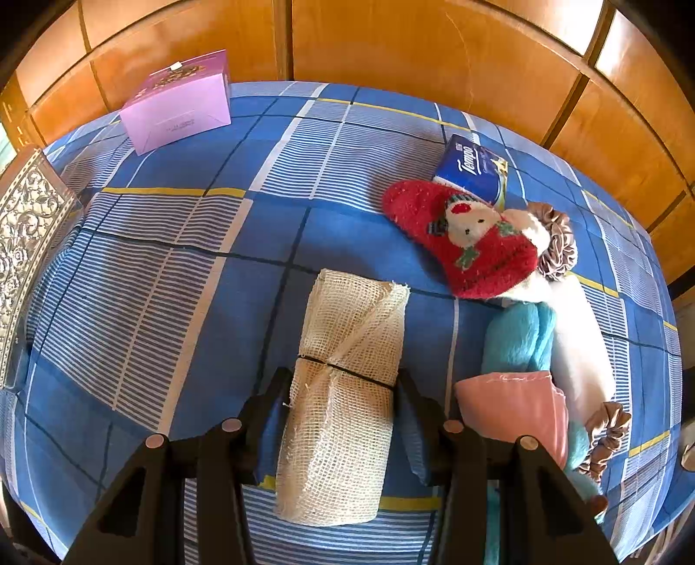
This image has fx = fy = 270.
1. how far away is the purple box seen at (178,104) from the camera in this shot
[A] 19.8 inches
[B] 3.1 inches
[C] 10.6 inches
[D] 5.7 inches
D
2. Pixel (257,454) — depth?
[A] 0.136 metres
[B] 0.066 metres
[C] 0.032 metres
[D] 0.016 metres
B
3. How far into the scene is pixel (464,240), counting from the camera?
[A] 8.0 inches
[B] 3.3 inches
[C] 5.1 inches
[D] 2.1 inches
C
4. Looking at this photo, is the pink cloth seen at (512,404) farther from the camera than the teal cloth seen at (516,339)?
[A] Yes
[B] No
B
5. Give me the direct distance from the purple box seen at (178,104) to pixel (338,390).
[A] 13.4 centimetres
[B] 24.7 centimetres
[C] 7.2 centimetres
B
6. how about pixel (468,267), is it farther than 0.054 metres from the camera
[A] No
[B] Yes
B
